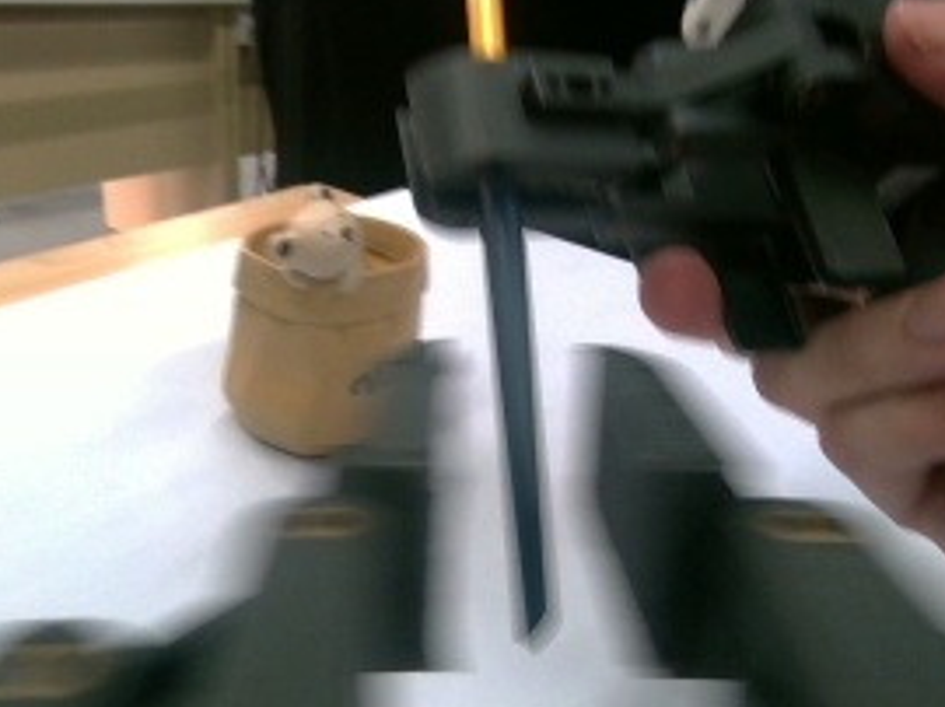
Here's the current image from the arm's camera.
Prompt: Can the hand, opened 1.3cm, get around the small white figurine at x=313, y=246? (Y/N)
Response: N.

